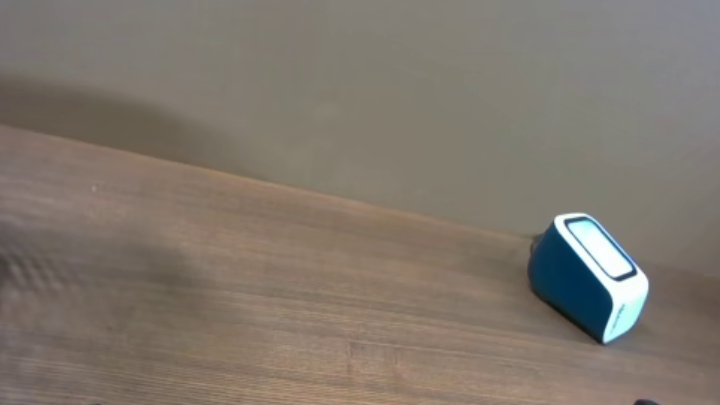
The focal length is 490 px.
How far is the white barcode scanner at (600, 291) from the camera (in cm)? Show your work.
True size: about 13.5 cm
Opposite edges: (542, 233), (634, 325)
Apparent size = sqrt((634 - 542)^2 + (325 - 233)^2) = 130 px
Depth = focal length * true size / apparent size = 490 * 13.5 / 130 = 50.9 cm
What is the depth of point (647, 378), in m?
0.461
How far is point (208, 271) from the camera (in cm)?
41.3
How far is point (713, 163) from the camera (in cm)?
65.0
